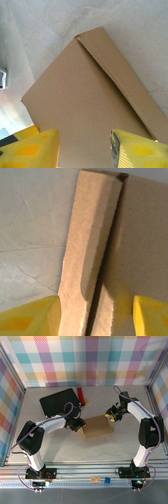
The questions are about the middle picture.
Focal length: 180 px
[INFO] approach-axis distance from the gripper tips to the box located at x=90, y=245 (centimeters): 1.4
